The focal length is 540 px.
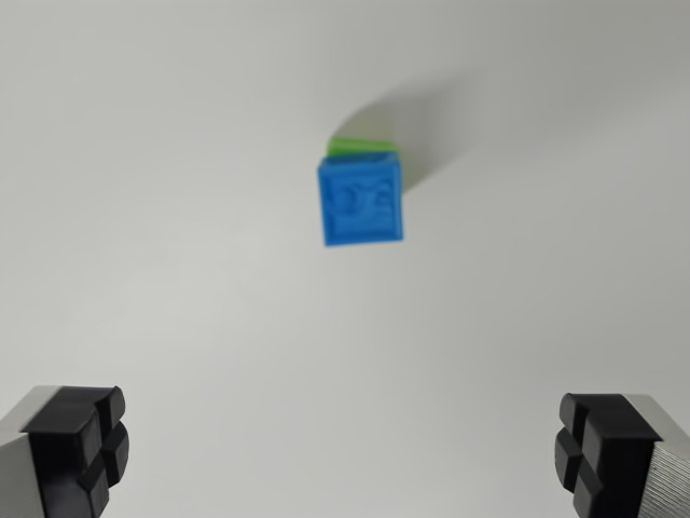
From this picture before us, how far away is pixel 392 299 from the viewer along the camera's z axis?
48.8cm

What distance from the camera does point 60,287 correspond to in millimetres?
488

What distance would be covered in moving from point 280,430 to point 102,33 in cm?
37.5

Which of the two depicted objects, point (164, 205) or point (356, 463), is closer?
point (164, 205)

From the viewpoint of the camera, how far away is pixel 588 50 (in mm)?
426

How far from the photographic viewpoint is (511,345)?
0.500 meters

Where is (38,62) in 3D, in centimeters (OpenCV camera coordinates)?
(-24.8, -15.7, 43.3)

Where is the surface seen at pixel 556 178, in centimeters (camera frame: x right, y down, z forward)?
(16.8, -6.8, 45.5)

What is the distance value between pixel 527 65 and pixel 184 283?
33.9cm

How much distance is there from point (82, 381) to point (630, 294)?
506 millimetres

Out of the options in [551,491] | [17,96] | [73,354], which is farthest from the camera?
[551,491]

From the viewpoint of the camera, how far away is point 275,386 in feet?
1.689

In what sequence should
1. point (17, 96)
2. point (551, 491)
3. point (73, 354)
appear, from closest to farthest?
point (17, 96)
point (73, 354)
point (551, 491)

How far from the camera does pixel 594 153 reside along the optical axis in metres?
0.449

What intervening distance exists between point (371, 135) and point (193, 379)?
10.94 inches

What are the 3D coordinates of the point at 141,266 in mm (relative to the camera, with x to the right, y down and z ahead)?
(-186, 4, 482)

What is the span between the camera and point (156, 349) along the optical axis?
50.5 centimetres

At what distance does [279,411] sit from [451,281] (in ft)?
0.673

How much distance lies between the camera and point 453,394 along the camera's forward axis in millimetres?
515

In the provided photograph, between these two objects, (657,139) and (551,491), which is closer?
(657,139)

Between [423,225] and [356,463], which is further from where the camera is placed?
[356,463]

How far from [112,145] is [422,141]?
9.99 inches

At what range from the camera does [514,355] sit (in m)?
0.503
